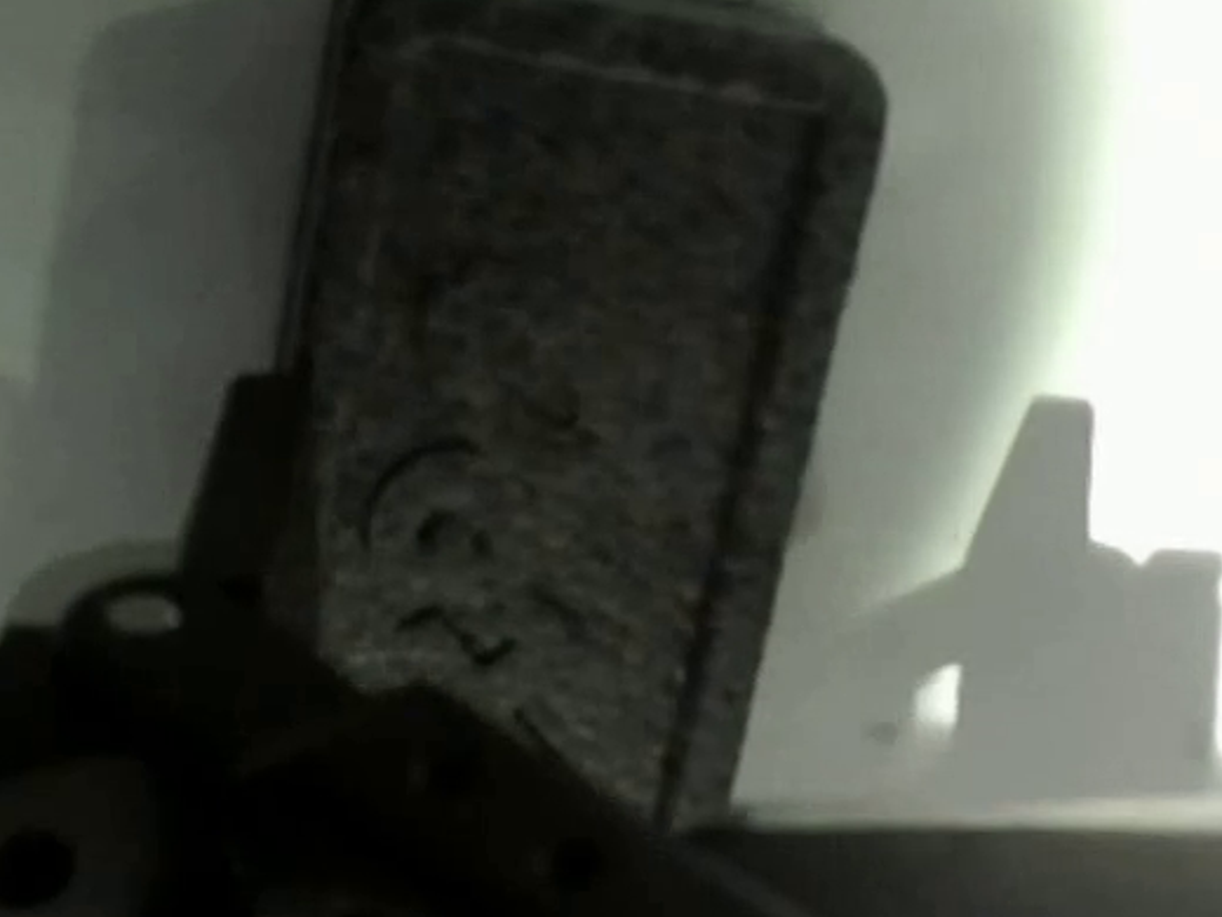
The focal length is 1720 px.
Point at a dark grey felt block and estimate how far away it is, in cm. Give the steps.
Location: (593, 161)
Edge pixels: (292, 315), (809, 436)
Apparent size = sqrt((809 - 292)^2 + (436 - 315)^2) = 531 px
Physical size: about 5.4 cm
Distance from the camera = focal length * physical size / apparent size = 1720 * 5.4 / 531 = 17.5 cm
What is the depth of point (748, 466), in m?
0.177
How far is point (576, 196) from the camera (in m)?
0.173
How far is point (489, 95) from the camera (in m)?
0.170
